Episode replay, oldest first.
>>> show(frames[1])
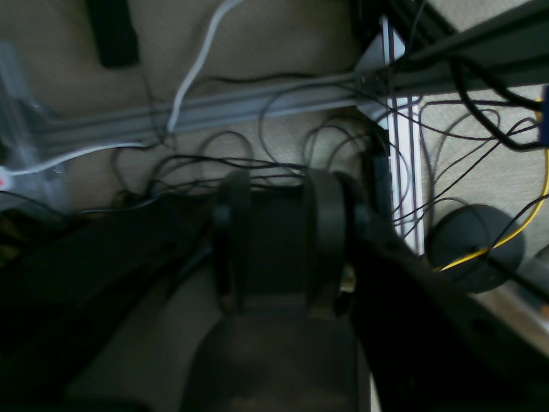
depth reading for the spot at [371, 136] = 40 centimetres.
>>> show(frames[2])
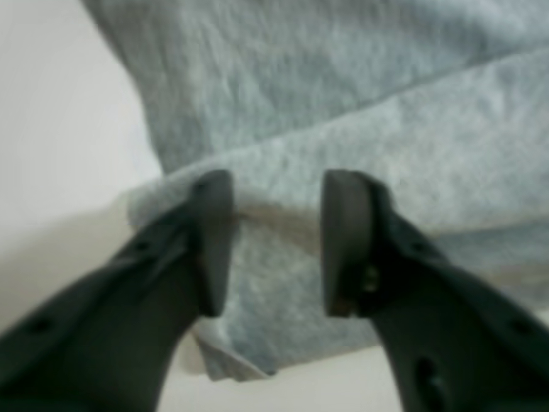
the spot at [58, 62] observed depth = 18 centimetres.
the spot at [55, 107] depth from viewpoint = 18 centimetres.
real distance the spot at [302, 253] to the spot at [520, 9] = 15 centimetres.
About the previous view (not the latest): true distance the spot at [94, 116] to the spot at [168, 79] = 10 centimetres.
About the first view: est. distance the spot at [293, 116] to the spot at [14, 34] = 33 centimetres.
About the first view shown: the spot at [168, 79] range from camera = 40 centimetres.
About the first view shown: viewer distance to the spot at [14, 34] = 40 centimetres.
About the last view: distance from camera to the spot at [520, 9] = 15 centimetres.
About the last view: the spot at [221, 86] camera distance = 17 centimetres.
